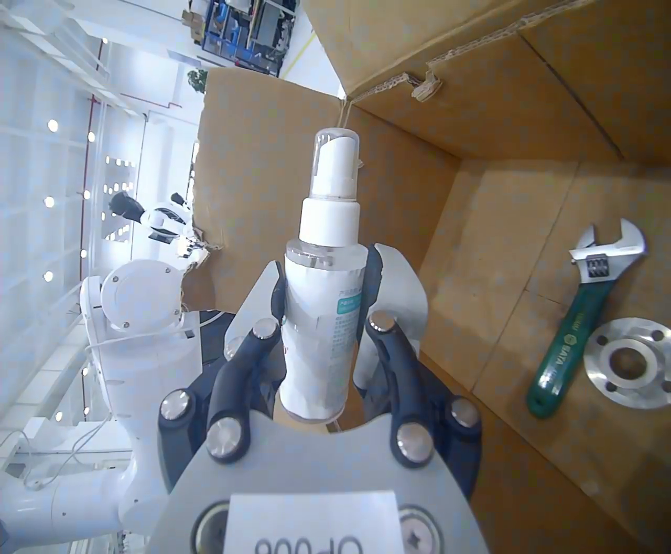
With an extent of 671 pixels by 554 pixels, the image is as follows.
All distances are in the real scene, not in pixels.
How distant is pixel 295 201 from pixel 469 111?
0.524ft

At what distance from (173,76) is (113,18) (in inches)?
70.60

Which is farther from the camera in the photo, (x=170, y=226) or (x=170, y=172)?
(x=170, y=172)

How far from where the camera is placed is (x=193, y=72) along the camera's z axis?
544.0cm

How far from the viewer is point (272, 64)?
4583 mm

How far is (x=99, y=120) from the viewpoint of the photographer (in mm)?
5640

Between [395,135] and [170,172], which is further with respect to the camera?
[170,172]

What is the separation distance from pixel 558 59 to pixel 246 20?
626.5 centimetres

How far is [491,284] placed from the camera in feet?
0.768

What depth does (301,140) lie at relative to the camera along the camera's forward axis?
0.229 meters

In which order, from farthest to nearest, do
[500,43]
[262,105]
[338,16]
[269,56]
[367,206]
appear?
[269,56]
[367,206]
[262,105]
[338,16]
[500,43]

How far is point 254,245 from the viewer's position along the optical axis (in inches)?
9.99

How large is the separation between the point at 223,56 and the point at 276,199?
6.575m

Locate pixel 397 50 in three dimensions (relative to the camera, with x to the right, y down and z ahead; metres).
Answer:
(0.045, -0.134, 0.144)

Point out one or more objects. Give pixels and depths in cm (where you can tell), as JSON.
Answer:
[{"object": "spray bottle", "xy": [321, 326]}, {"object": "round metal ring", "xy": [625, 361]}, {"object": "green-handled wrench", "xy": [576, 335], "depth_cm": 16.7}]

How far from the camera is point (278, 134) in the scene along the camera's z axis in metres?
0.228

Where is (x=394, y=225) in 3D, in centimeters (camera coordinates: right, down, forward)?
(7.9, -5.0, 28.0)

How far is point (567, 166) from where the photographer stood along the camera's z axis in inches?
7.30
